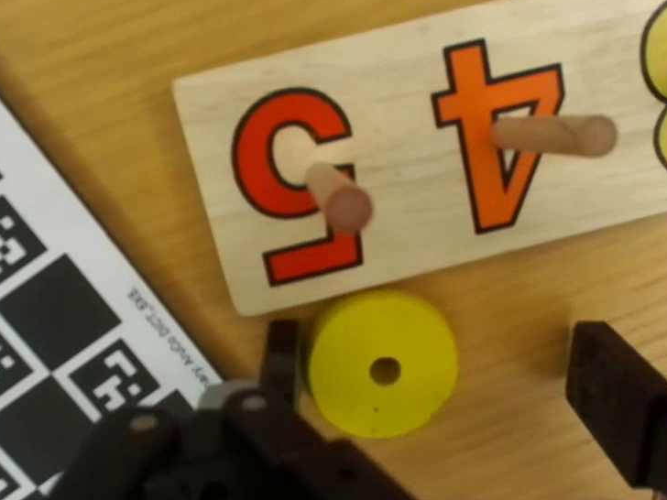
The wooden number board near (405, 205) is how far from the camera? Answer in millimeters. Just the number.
148

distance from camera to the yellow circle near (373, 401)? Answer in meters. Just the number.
0.158

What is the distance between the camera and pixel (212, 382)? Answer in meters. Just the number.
0.156

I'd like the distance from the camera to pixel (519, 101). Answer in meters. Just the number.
0.145

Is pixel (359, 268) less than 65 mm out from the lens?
no

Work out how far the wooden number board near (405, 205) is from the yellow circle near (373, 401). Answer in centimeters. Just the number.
4.7

